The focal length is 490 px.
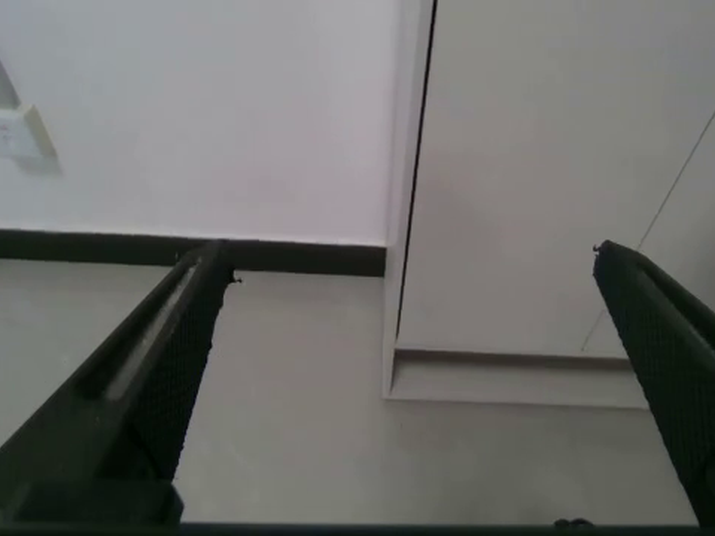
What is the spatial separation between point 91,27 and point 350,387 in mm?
534

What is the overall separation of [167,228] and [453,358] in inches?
18.29

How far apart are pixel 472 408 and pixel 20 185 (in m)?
0.708

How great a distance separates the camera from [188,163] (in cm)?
67.2

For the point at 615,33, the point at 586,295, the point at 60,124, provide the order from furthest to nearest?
1. the point at 60,124
2. the point at 586,295
3. the point at 615,33

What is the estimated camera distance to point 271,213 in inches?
28.52

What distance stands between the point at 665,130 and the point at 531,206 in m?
0.111

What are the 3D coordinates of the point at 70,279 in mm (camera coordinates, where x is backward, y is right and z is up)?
(-772, -447, -18)

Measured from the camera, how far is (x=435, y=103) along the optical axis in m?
0.347

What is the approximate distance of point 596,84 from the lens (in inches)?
13.19

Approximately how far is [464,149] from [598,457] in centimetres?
47.1

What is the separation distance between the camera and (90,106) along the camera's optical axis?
0.625 m

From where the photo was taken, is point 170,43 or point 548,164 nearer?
point 548,164

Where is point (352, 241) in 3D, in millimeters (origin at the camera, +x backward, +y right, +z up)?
(-753, -9, 40)

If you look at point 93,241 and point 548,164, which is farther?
point 93,241

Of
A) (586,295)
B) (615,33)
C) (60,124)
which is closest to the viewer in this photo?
(615,33)

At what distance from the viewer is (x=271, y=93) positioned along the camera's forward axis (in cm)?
60.3

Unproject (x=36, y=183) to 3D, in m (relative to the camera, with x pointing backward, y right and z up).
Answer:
(-0.705, -0.455, 0.119)

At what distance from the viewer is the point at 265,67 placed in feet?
1.911

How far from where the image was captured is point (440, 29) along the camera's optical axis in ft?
1.024

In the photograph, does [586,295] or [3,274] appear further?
[3,274]

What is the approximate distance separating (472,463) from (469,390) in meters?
0.092

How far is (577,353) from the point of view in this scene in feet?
1.803
